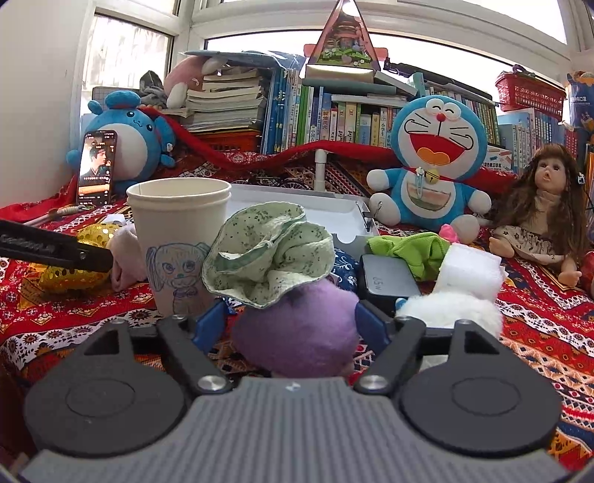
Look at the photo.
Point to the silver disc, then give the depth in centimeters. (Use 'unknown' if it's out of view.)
unknown

Please identify which of the bright green cloth and the spot at pixel <426, 177> is nearest the camera. (Use 'unknown' if it's out of view.)
The bright green cloth

The spot at pixel <515, 170> and the spot at pixel <284, 356>: distance?
About 67.9cm

I want to know how far the spot at pixel <242, 408> is from the camera.
About 4.8cm

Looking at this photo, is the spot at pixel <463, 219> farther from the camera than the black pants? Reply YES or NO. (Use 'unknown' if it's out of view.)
unknown

Give the pixel coordinates of the purple plush ball. (Use 'unknown' if it's out of view.)
<297, 331>

Does the photo show a paper cup? Reply YES or NO.
YES

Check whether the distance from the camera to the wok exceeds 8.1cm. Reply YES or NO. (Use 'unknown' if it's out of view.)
unknown

